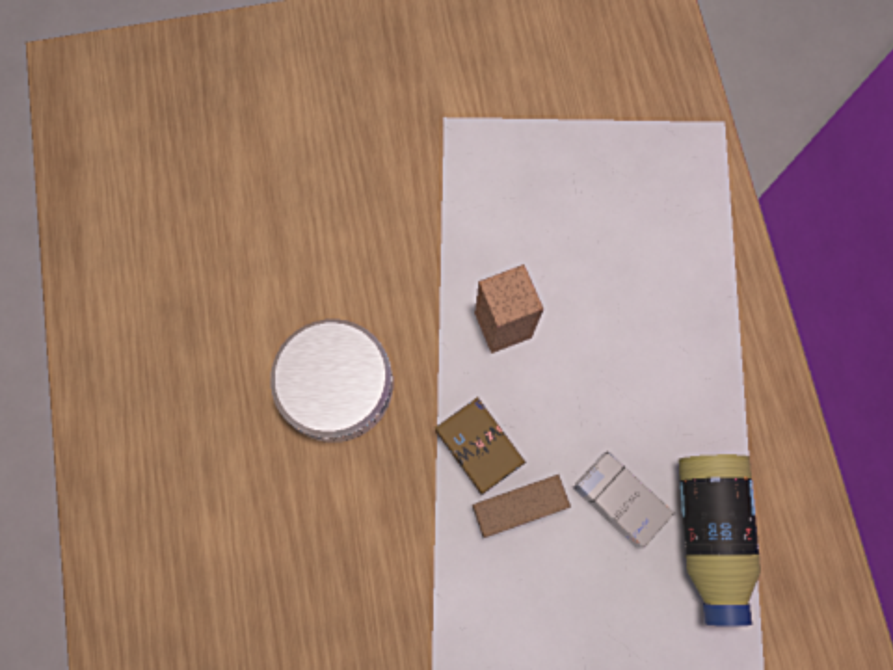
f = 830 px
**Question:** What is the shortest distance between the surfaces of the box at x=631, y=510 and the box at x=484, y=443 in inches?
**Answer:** 1.5 inches

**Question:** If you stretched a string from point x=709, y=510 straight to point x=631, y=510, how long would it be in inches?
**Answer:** 2.0 inches

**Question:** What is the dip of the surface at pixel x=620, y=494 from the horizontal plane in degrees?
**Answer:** 0°

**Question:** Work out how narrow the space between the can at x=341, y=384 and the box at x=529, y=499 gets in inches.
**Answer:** 3.5 inches

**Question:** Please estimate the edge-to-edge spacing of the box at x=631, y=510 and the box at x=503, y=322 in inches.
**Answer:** 3.9 inches

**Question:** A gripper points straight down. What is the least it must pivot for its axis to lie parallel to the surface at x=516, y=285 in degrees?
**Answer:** 90°

